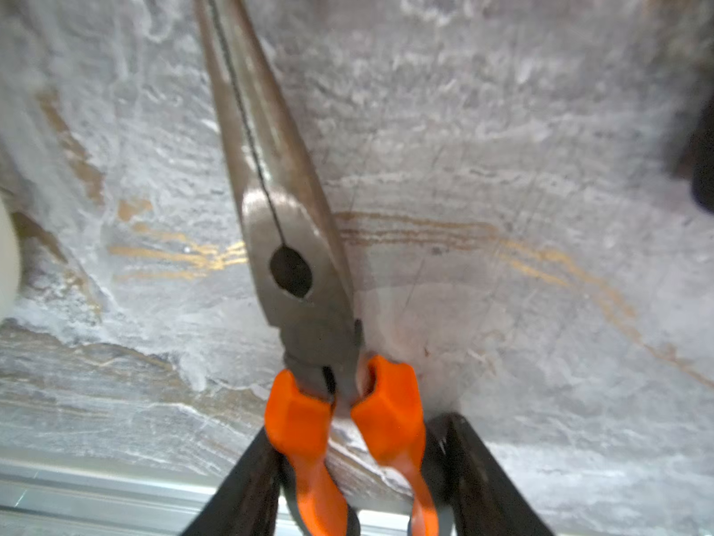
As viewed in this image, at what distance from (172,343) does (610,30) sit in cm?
12.5

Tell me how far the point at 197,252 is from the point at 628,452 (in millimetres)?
142

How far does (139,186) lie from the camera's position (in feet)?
0.24

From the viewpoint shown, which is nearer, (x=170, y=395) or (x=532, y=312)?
(x=532, y=312)

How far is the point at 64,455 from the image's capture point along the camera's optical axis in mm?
133

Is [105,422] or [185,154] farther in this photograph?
[105,422]

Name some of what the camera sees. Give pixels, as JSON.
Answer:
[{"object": "long-nosed pliers", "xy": [290, 222]}]

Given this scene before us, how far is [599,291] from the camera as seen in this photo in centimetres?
7.0

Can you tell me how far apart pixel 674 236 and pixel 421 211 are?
55 mm

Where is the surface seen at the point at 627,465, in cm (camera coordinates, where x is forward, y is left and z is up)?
(9.6, -8.9, -6.1)

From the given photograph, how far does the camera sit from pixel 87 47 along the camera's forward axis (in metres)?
0.06

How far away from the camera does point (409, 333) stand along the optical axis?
3.21 inches

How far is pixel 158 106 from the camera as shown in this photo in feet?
0.21

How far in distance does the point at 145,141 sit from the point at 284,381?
60 mm

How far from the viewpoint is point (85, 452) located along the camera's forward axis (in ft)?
0.43

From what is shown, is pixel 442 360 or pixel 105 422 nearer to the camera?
pixel 442 360

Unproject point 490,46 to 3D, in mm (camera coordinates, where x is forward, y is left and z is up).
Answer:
(52, -24, 37)

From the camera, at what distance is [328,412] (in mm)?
76
